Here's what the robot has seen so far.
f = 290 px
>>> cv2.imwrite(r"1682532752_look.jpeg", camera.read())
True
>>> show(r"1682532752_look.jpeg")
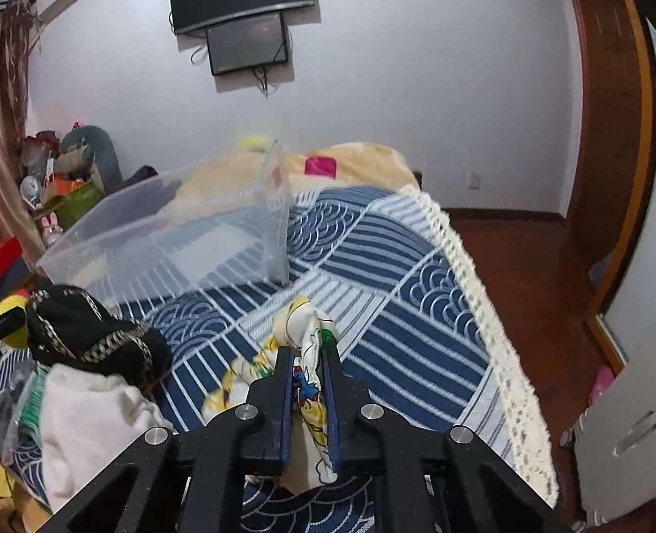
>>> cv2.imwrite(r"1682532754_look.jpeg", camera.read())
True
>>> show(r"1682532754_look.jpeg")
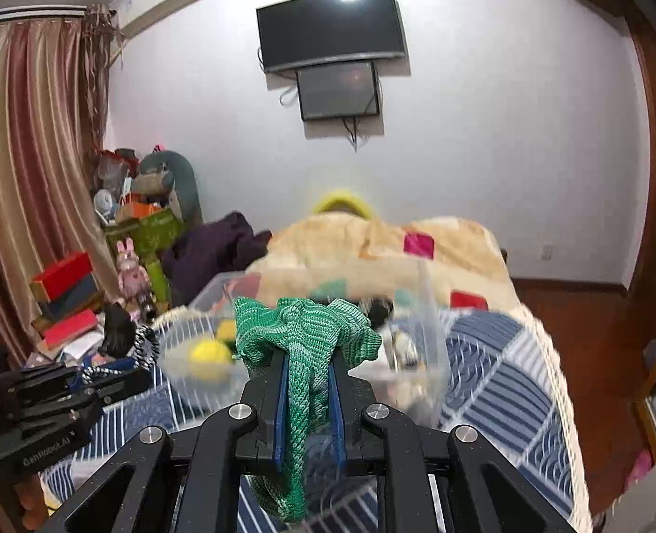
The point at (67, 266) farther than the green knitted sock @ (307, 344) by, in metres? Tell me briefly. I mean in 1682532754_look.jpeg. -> 0.681 m more distance.
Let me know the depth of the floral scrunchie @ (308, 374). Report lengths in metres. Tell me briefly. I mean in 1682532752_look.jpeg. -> About 0.109 m.
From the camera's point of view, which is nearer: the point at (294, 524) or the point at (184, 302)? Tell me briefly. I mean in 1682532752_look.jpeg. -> the point at (294, 524)
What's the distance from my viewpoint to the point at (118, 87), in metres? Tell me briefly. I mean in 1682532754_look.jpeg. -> That's 1.455 m.
